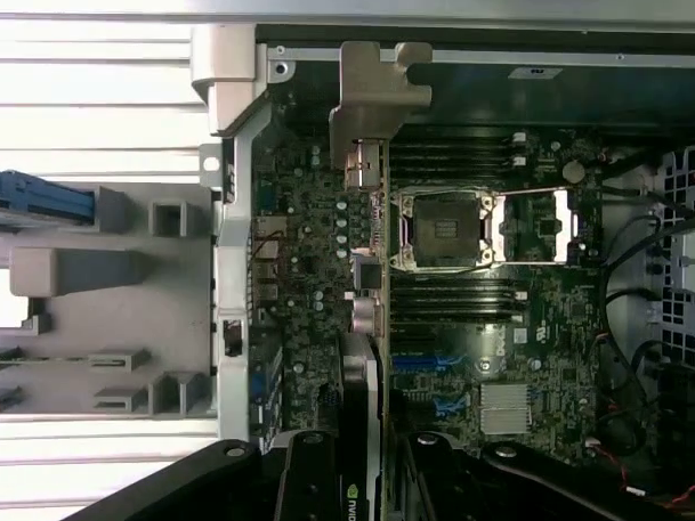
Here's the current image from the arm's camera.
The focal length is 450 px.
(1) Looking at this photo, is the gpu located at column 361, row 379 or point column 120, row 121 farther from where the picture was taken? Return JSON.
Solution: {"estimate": "point column 120, row 121"}
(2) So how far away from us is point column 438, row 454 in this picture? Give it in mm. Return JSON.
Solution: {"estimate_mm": 98}
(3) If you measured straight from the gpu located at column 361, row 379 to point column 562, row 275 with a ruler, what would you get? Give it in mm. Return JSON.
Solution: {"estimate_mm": 325}
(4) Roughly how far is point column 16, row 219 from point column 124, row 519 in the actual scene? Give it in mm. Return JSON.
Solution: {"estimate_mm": 326}
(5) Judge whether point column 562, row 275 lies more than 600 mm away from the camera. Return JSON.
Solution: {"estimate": false}
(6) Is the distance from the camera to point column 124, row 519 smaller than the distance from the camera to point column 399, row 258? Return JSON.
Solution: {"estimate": true}
